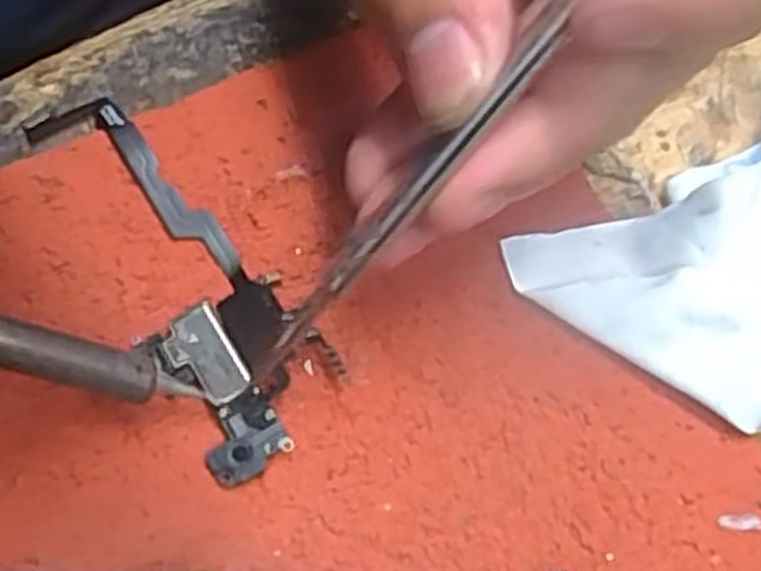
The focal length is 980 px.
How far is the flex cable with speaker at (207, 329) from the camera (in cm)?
20.0
